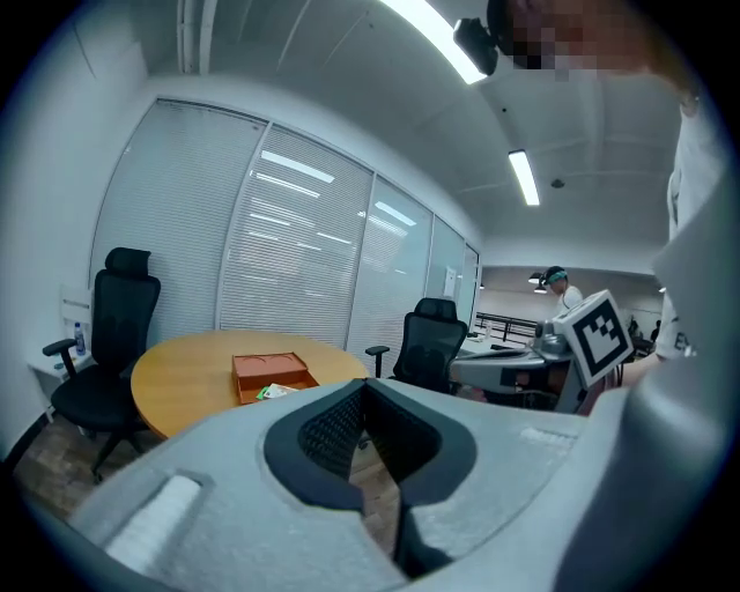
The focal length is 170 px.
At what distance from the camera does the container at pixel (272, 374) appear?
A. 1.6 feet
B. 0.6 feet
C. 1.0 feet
A.
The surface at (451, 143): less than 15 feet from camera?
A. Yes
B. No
A.
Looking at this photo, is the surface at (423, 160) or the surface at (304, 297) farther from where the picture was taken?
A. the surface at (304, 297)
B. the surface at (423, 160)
B.
